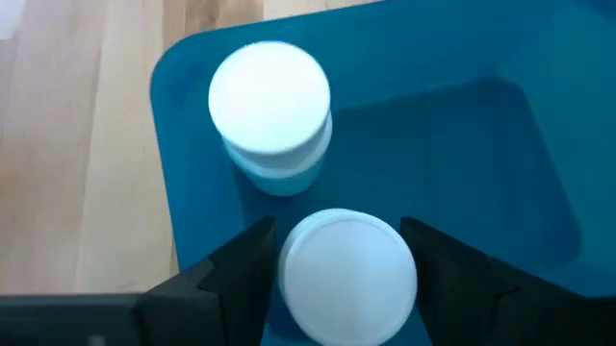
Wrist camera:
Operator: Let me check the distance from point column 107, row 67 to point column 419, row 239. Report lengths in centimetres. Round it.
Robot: I'd say 18 cm.
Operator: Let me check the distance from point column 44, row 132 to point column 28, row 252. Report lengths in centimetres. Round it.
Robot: I'd say 6 cm.
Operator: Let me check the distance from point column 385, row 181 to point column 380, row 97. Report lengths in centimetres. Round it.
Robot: I'd say 5 cm.
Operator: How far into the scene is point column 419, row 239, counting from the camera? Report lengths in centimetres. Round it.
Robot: It's about 9 cm away.
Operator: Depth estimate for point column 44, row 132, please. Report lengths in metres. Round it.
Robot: Roughly 0.16 m from the viewpoint.
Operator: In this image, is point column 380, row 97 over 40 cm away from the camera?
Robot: No
